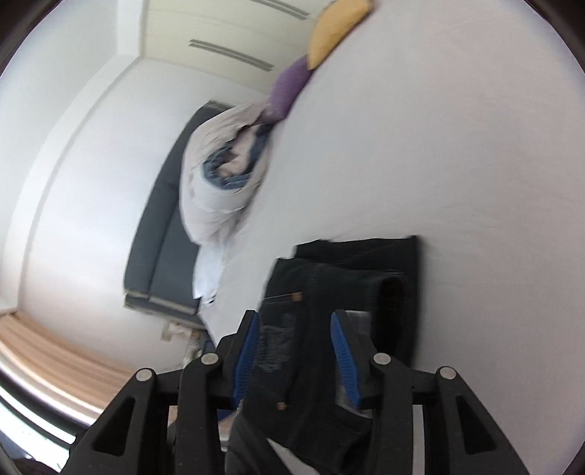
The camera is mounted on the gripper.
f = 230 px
[request] How much distance separates the camera from the spot at column 225, row 316? Measure in inches. Round it. Don't use digits.
[reply] Twenty-six inches
[request] How much distance separates the camera from the spot at column 455, row 232? Measure in inches. Round it. Don't use digits.
[reply] Five inches
[request] How much distance separates the camera from the spot at column 132, row 149? Measure in inches. Round it. Don't use digits.
[reply] Fifty-four inches
[request] How much distance separates the camera from the spot at column 179, row 116? Measure in inches. Round it. Don't use digits.
[reply] Sixty-two inches
[request] How much distance separates the camera from the spot at column 431, row 135? Measure in inches. Round it. Don't use digits.
[reply] Seven inches
[request] How much distance separates the camera from the spot at column 205, row 271? Measure in inches. Round it. Don't use digits.
[reply] Forty-two inches
[request] what is distance of the spot at column 240, row 250 to the camera
Measure in inches. Round it. Don't use digits.
[reply] Twenty-nine inches
[request] Could you tell me how far apart the spot at column 179, row 116 and the spot at column 431, row 135 really are? Measure in inches. Round it. Don't use digits.
[reply] Seventy-nine inches
